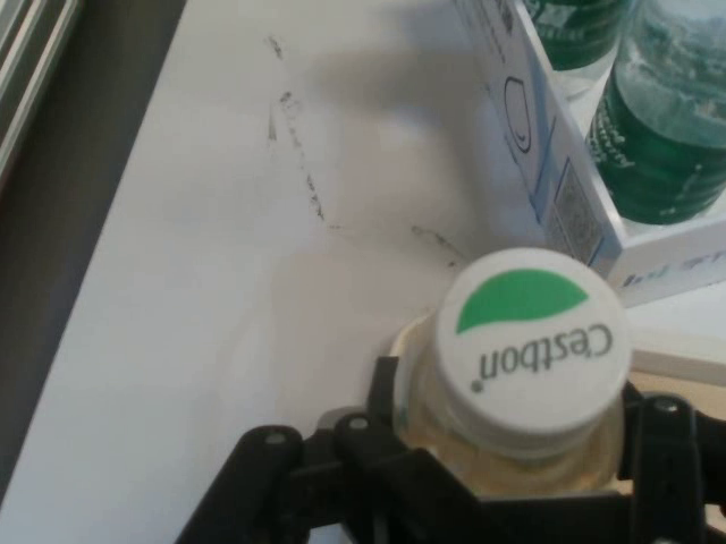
(1) Taking depth into account, what's the distance between the white box located at (546, 147) and the spot at pixel (178, 109)? Reply in plain English.
Solution: The spot at pixel (178, 109) lies at a distance from the white box located at (546, 147) of about 206 millimeters.
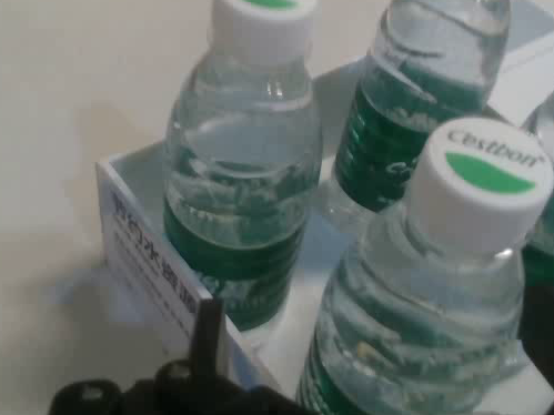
(2) Taking depth into account, what's the distance between the spot at pixel (421, 163) and the box wall located at (145, 253)? Reply in plain English.
Solution: The box wall located at (145, 253) lies at a distance from the spot at pixel (421, 163) of about 151 millimeters.
